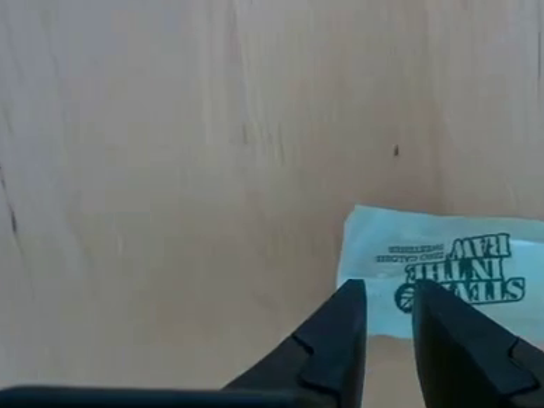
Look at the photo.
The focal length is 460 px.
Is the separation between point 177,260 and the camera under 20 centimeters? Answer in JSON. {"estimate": true}
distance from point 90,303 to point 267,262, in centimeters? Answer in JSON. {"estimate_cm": 4.8}
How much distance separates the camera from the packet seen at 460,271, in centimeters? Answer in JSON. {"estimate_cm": 10.8}
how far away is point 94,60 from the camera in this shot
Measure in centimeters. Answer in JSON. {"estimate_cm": 11.9}
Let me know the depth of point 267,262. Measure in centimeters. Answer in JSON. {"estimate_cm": 12.0}
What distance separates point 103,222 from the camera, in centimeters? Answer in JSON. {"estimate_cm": 12.4}
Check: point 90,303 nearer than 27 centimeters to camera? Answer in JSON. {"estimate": true}
